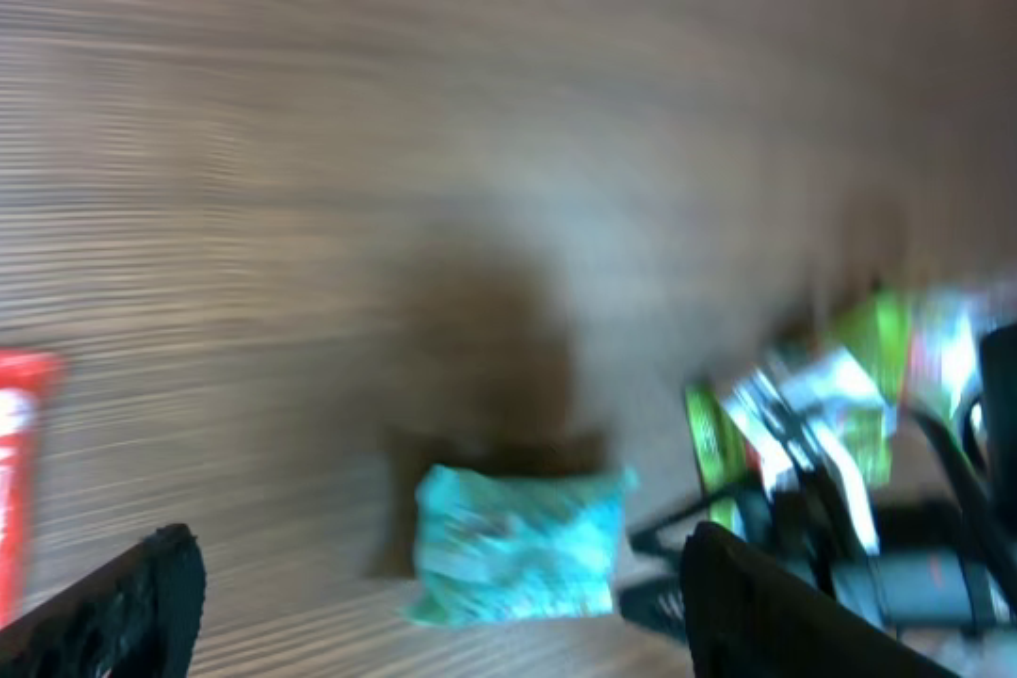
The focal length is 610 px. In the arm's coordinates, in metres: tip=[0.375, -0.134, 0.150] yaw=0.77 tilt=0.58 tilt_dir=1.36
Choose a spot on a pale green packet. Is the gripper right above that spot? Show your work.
Pale green packet: at (516, 539)
Going straight down, the gripper lands at: (240, 372)
Gap right in the picture: about 0.116 m
Gap up in the picture: about -0.084 m
Picture right, in the arm's axes = (cos(yaw), sin(yaw)) = (cos(0.77), sin(0.77)) = (0.718, 0.696)
Picture up, in the arm's axes = (-sin(yaw), cos(yaw)) = (-0.696, 0.718)
Move = gap right * picture right + gap up * picture up = 0.116 * (0.718, 0.696) + (-0.084) * (-0.696, 0.718) = (0.142, 0.020) m
New position = tip + move = (0.375, -0.134) + (0.142, 0.020) = (0.517, -0.114) m
Distance to move = sqrt(0.142^2 + 0.020^2) = 0.143 m
Lined up (within 0.02 m)? 0.143 >= 0.02, so no
